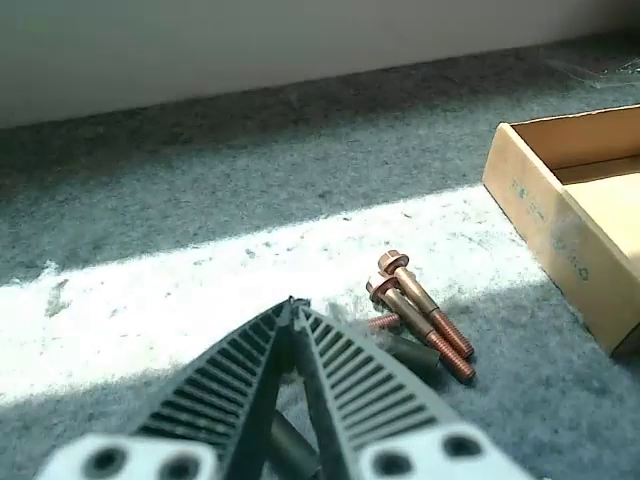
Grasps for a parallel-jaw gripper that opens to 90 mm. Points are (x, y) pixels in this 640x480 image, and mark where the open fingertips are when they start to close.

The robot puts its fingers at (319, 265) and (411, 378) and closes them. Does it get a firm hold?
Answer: No

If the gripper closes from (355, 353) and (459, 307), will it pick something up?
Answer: Yes

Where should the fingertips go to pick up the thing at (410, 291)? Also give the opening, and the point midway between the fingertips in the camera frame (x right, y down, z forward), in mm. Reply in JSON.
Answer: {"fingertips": [[344, 369], [464, 289]], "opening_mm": 88, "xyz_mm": [48, 48, 248]}

